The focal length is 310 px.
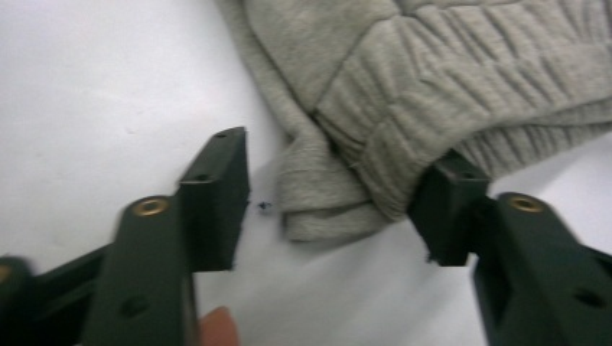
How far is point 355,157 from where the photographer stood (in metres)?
0.09

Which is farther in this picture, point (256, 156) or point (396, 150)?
point (256, 156)

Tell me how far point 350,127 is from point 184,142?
0.06 meters

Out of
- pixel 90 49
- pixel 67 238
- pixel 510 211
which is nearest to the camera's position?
pixel 510 211

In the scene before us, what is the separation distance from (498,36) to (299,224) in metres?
0.08

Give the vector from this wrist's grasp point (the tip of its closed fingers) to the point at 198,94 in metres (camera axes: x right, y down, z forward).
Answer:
(-0.045, -0.025, 0.008)

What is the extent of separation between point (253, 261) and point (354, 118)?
0.167 ft

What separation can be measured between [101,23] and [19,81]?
0.04m

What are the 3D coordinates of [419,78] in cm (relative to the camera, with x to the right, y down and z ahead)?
(3.0, -2.5, 8.3)

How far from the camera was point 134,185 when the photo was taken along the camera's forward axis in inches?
3.84

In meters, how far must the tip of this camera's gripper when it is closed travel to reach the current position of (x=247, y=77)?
0.04

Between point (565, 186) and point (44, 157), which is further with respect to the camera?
point (565, 186)

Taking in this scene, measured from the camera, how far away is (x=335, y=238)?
94 millimetres

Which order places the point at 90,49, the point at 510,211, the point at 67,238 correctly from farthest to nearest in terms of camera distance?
the point at 90,49, the point at 67,238, the point at 510,211

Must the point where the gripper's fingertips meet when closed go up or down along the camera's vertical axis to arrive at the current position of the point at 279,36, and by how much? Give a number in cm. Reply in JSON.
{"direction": "up", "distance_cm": 4.0}

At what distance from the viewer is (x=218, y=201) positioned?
0.219ft

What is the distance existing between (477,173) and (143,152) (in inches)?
3.85

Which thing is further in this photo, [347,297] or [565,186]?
[565,186]

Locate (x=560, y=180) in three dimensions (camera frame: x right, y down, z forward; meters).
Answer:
(0.101, 0.003, 0.124)

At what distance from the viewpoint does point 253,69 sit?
117 millimetres

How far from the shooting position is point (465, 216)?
6.9cm

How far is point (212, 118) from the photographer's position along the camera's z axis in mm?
112

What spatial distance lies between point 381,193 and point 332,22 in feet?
0.17

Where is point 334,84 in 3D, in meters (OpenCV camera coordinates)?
(0.008, -0.026, 0.091)

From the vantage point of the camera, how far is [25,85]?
0.11m

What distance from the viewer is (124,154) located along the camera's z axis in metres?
0.10

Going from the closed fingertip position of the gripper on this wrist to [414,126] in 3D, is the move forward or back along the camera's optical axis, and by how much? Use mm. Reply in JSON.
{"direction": "back", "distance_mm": 28}
